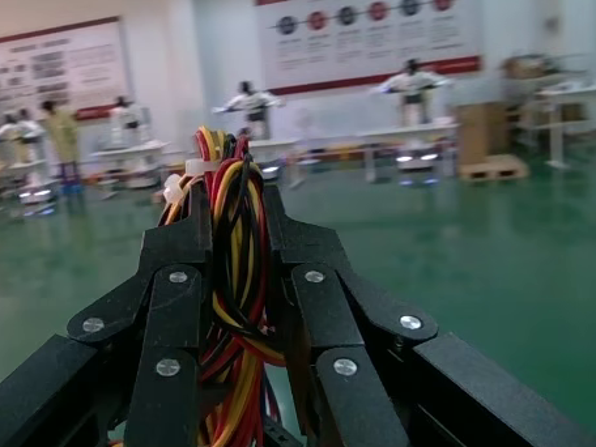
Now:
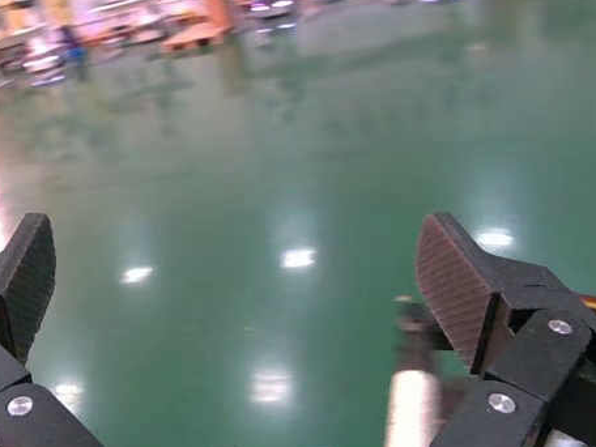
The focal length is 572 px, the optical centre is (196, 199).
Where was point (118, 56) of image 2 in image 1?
[109, 198]
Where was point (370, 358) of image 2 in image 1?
out of view
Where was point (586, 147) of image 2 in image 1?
[542, 351]
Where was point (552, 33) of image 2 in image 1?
[515, 231]
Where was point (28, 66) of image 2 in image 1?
[22, 197]
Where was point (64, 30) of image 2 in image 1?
[62, 167]
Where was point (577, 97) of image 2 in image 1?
[535, 298]
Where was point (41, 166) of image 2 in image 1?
[15, 299]
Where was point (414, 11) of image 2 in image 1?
[392, 190]
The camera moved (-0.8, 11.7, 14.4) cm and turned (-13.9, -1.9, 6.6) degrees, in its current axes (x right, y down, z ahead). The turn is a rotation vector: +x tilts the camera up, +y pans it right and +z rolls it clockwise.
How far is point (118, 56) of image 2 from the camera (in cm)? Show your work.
Same point in image 1: (109, 198)
Lens distortion: small
Without the rotation = (109, 198) rotated by (13.9, 1.9, -6.6) degrees = (119, 66)
Disparity in y = 66 - 56 = 10 px
Pixels from centre = 66 - 199 = -133 px
Depth = (focal length · move down - pixels from centre · move ahead) / disparity = (572 · 11.7 - (-133) · 14.4) / 10 = (6692.4 - (-1915.2)) / 10 = 8607.6 / 10 = 860.8 cm
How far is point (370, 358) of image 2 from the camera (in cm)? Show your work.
Same point in image 1: out of view, so can't triangulate
Depth by eye ≈ 190.1 cm
